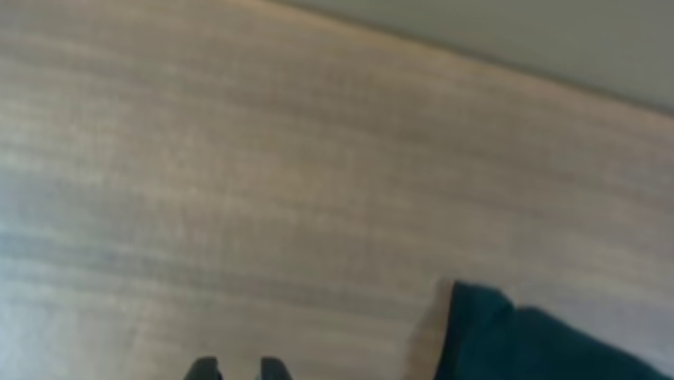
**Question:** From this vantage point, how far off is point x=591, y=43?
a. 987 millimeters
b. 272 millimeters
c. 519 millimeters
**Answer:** c

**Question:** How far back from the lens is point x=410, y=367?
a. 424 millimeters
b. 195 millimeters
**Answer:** a

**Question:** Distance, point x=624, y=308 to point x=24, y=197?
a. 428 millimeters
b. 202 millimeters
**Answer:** a

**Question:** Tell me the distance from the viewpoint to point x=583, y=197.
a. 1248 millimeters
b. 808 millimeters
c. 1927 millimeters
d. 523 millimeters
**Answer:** d

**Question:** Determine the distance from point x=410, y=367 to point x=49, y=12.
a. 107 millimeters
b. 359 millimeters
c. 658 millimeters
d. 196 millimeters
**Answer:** b

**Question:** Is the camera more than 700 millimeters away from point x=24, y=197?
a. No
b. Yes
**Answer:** a

